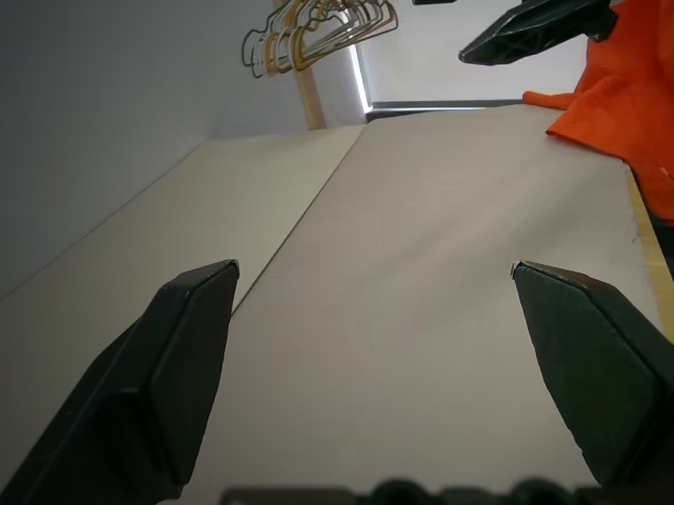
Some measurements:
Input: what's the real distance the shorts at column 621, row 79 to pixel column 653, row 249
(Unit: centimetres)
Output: Around 29.6 cm, point to point.
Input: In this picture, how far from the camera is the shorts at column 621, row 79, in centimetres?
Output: The shorts at column 621, row 79 sits about 52.3 cm away.
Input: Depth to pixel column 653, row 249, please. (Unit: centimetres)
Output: About 34.5 cm from the camera.
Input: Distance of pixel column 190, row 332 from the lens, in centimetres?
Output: The depth is 7.0 cm.
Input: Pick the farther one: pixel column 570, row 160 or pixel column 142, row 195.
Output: I think pixel column 142, row 195.
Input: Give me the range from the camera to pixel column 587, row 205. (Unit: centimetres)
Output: Somewhere near 41.5 cm.
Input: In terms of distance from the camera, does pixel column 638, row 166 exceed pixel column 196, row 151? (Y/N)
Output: N.
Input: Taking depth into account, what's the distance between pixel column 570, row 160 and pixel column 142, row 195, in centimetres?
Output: The distance is about 69.2 cm.
